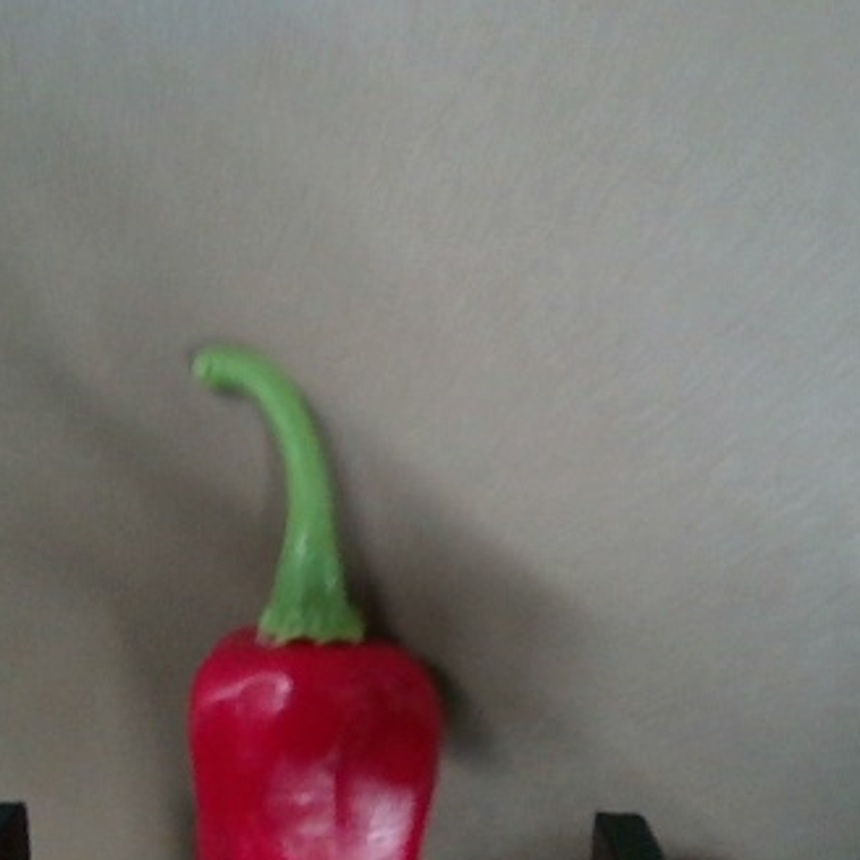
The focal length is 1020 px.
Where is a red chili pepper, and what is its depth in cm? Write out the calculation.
Position in the image: (308, 858)
Opposite edges: (191, 727), (439, 739)
Apparent size = √((439 - 191)² + (739 - 727)²) = 248 px
Real size ≈ 3.7 cm
Distance = focal length × real size / apparent size = 1020 × 3.7 / 248 = 15.2 cm
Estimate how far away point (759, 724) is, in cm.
17.5
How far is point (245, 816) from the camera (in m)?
0.146
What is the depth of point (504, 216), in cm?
15.7
